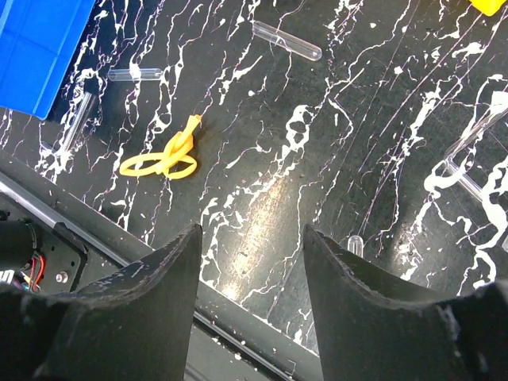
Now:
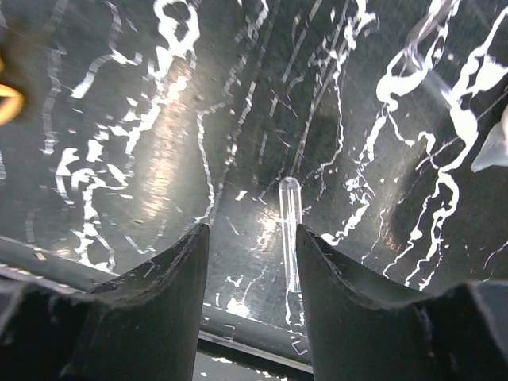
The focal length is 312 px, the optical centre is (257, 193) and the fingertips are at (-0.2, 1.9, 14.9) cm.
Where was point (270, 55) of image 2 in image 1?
[351, 155]
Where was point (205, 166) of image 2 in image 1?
[298, 220]
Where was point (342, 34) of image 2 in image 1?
[400, 147]
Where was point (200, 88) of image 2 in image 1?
[304, 170]
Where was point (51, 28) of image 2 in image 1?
[226, 131]
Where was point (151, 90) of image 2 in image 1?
[273, 168]
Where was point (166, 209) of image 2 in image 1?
[265, 247]
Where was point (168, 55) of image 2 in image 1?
[288, 150]
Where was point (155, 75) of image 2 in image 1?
[278, 160]
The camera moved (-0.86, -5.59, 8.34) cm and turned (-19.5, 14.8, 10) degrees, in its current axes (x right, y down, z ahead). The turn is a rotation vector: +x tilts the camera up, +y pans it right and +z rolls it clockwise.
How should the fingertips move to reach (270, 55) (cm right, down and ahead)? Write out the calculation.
Match in image 1: (351, 155)
Lens distortion: small
Corrected for the turn = (351, 155) rotated by (19.5, -14.8, -10) degrees = (255, 32)
Parallax in y = 32 - 55 = -23 px
Pixels from centre = 32 - 193 = -161 px
Depth = (focal length × move down - pixels from centre × move ahead) / parallax = (312 × (-5.59) - (-161) × 8.34) / (-23) = (-1744.08 - (-1342.74)) / (-23) = -401.34 / (-23) = 17.4 cm
Right of the camera = (x - centre x) × depth / focal length = (270 - 257) × 17.4 / 312 = 0.7 cm
Down from the camera = (y - centre y) × depth / focal length = (55 - 193) × 17.4 / 312 = -7.7 cm
Offset = (right, down, depth) - fingertips = (0.7, -7.7, 17.4) - (-0.2, 1.9, 14.9) = (0.9, -9.6, 2.5) cm
Between the fingers? no
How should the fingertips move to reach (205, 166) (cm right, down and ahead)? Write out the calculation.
Match in image 1: (298, 220)
Lens distortion: small
Corrected for the turn = (298, 220) rotated by (19.5, -14.8, -10) degrees = (211, 111)
Parallax in y = 111 - 166 = -55 px
Pixels from centre = 111 - 193 = -82 px
Depth = (focal length × move down - pixels from centre × move ahead) / parallax = (312 × (-5.59) - (-82) × 8.34) / (-55) = (-1744.08 - (-683.88)) / (-55) = -1060.2 / (-55) = 19.3 cm
Right of the camera = (x - centre x) × depth / focal length = (205 - 257) × 19.3 / 312 = -3.2 cm
Down from the camera = (y - centre y) × depth / focal length = (166 - 193) × 19.3 / 312 = -1.7 cm
Offset = (right, down, depth) - fingertips = (-3.2, -1.7, 19.3) - (-0.2, 1.9, 14.9) = (-3.0, -3.6, 4.4) cm
Between the fingers? no
